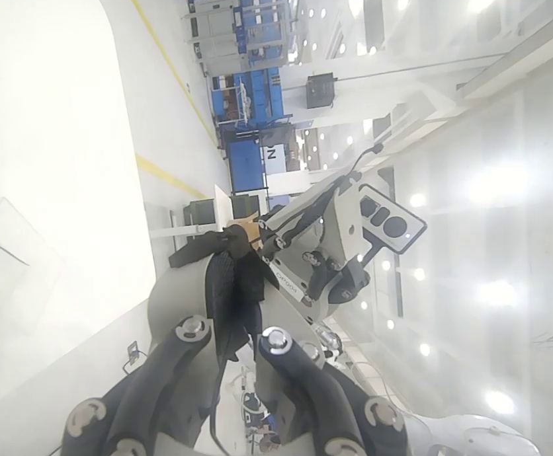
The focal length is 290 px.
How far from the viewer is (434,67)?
523.9cm

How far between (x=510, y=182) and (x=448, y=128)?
4.656ft

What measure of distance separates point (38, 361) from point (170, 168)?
2922 mm

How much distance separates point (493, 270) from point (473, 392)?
5.933ft

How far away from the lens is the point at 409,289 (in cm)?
577.4

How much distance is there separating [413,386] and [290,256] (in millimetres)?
6314

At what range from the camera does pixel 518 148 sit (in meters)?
4.388

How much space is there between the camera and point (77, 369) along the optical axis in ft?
3.856

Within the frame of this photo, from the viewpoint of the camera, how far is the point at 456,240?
16.411 feet

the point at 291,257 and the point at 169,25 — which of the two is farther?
the point at 169,25

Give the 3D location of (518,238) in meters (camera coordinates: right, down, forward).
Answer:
(3.068, 0.198, 4.213)

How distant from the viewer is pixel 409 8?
5411 mm

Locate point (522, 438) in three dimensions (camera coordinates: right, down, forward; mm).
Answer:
(354, 310, 438)

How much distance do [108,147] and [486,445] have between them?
0.762m

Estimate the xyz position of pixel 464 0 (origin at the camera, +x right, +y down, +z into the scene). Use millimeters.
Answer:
(2464, -2985, 4742)

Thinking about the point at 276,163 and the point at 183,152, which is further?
the point at 276,163

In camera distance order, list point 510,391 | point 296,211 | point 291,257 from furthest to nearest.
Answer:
point 510,391, point 291,257, point 296,211

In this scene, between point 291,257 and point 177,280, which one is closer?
point 177,280

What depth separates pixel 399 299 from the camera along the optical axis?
19.578 feet

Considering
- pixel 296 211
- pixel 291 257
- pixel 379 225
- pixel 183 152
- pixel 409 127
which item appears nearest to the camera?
pixel 296 211

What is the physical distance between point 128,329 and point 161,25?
3213mm

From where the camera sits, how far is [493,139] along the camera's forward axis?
15.471 ft

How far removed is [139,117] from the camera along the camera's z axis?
7.912ft
